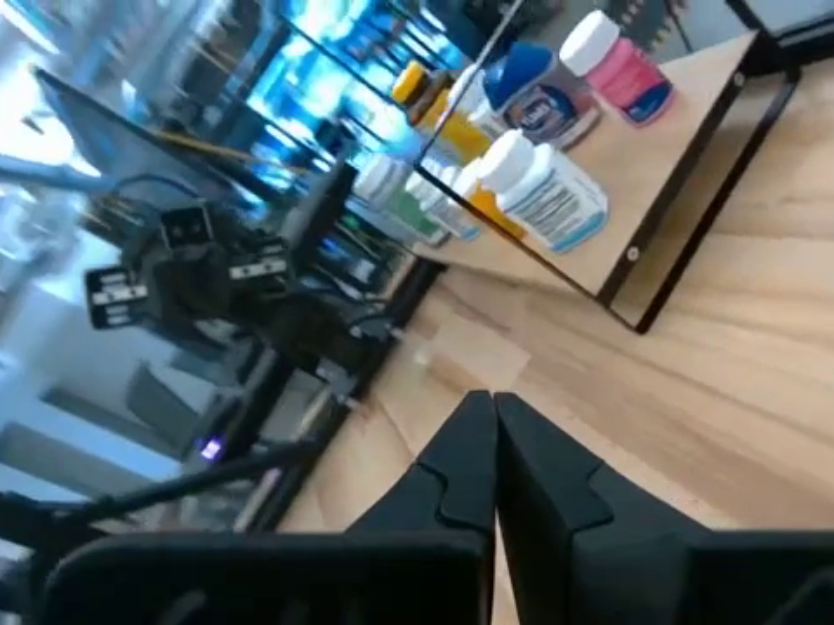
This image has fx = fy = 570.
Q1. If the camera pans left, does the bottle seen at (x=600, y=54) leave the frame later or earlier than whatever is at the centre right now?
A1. earlier

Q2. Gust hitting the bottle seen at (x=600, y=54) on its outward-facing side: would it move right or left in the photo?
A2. left

